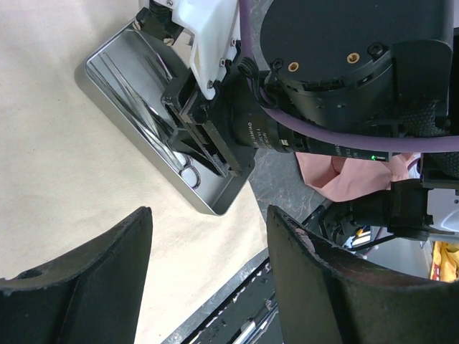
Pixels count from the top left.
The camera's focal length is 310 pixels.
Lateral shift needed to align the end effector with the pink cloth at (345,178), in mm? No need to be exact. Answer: It's 210 mm right.
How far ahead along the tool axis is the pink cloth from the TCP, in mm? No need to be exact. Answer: 216 mm or so.
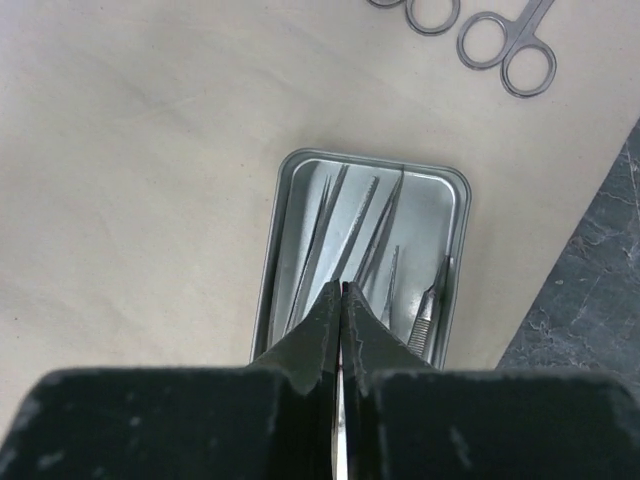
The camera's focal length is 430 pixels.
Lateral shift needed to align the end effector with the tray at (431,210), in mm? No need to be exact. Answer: It's 45 mm right.
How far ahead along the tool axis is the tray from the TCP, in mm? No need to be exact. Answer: 70 mm or so.
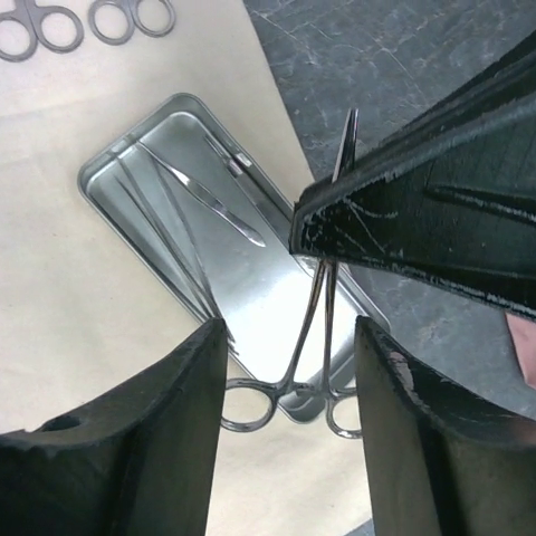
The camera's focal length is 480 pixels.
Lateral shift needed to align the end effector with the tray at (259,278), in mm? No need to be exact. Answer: It's 21 mm left.
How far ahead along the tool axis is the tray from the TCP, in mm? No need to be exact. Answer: 116 mm or so.
